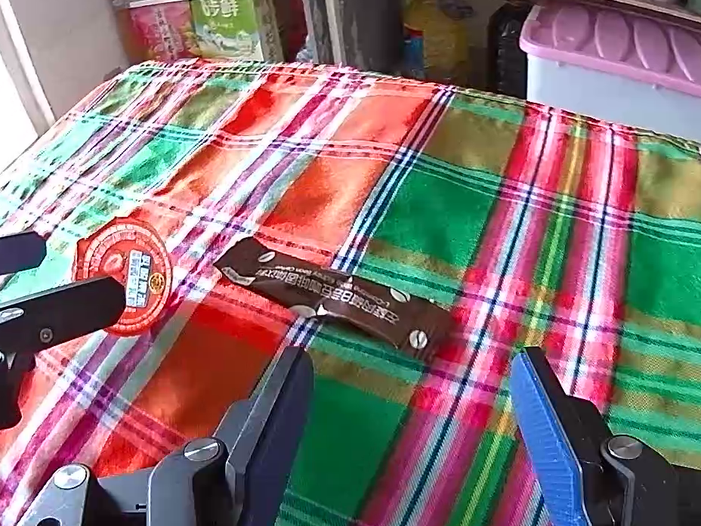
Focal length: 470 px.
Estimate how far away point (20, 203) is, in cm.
23.9
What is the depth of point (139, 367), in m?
0.157
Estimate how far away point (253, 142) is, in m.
0.252
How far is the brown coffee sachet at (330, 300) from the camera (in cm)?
17.6
